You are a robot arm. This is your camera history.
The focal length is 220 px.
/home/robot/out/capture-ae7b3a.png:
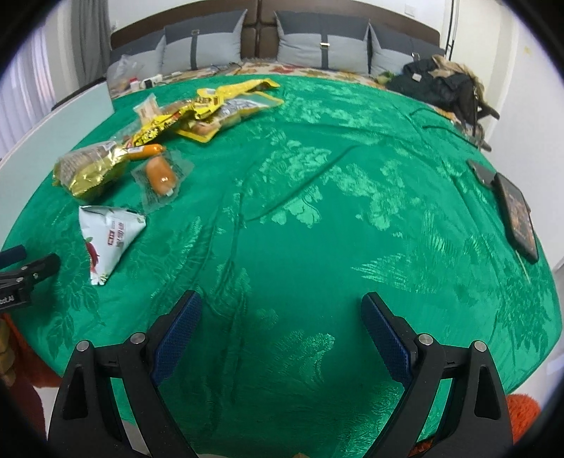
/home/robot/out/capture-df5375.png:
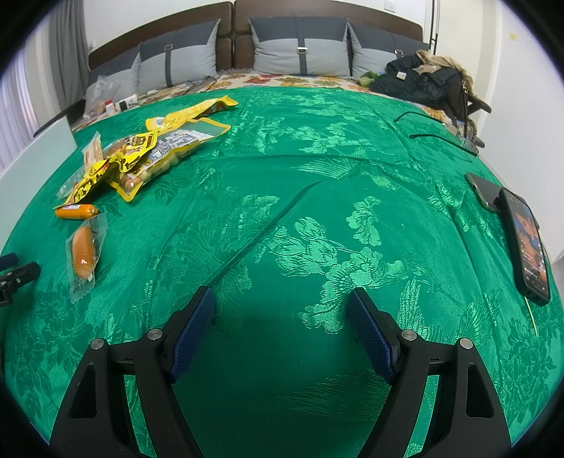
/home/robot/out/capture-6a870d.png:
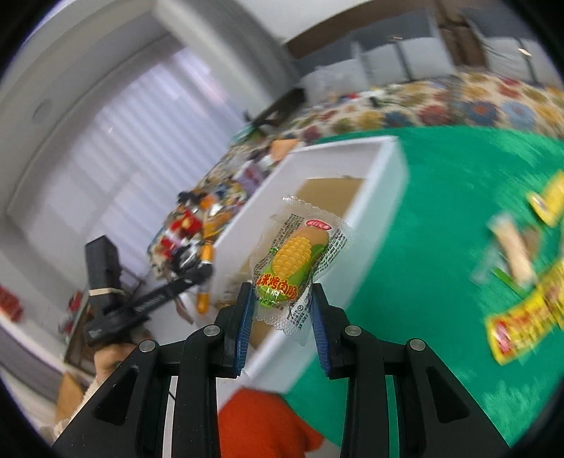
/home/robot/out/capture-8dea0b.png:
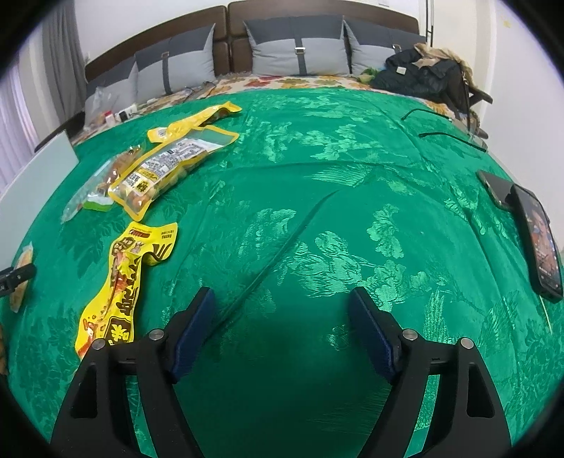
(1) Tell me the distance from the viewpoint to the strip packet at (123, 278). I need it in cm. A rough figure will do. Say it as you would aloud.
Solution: Thirteen centimetres
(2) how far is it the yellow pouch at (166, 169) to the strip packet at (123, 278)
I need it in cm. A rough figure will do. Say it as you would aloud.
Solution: Twelve centimetres
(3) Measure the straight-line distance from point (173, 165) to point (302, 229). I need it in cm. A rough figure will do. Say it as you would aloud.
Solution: Fifteen centimetres
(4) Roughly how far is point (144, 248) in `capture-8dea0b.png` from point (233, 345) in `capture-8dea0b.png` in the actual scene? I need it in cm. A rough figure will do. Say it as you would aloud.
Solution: Eleven centimetres
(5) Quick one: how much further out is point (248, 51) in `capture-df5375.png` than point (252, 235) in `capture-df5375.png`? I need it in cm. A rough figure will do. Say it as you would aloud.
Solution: Eighty-five centimetres
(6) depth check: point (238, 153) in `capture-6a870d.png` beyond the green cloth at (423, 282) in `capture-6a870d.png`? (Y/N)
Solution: Y
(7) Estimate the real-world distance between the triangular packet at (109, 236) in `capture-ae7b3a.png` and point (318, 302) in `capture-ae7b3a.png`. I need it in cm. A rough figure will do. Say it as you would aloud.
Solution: Fifteen centimetres
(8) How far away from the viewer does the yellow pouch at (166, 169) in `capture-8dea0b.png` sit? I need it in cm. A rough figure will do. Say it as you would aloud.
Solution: Nineteen centimetres
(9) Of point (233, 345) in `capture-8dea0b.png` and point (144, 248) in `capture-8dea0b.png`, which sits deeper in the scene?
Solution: Point (144, 248) in `capture-8dea0b.png`
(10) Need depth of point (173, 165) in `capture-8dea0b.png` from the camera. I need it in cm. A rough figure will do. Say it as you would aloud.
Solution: Twenty centimetres
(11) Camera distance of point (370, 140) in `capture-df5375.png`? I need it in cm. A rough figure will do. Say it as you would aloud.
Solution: Twenty-six centimetres
